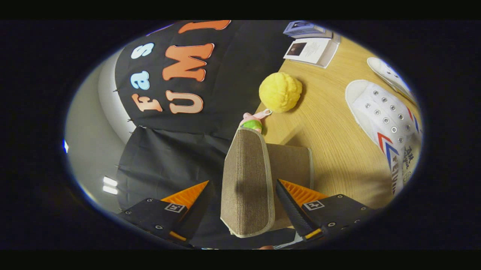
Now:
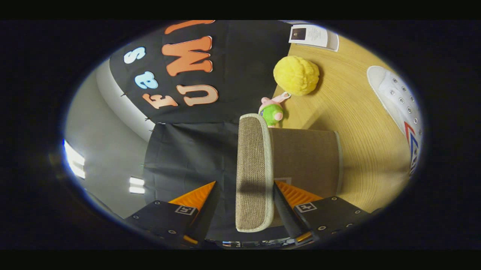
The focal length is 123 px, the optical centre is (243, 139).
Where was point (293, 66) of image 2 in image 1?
[278, 83]
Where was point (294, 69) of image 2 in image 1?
[278, 86]
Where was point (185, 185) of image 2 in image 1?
[157, 191]
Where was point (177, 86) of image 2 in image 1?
[167, 91]
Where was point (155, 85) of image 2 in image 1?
[147, 87]
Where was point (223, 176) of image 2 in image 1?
hidden
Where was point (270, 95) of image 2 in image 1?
[252, 111]
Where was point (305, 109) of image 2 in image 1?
[282, 126]
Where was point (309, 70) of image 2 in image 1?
[292, 87]
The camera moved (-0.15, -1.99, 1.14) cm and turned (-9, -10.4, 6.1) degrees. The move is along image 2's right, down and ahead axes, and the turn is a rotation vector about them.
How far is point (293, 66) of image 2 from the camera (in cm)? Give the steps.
Match in image 1: (278, 83)
Lens distortion: too large to triangulate
Depth by eye ≈ 22.3 cm
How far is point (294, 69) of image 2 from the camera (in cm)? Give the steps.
Match in image 1: (278, 86)
Lens distortion: too large to triangulate
Depth by eye ≈ 22.4 cm
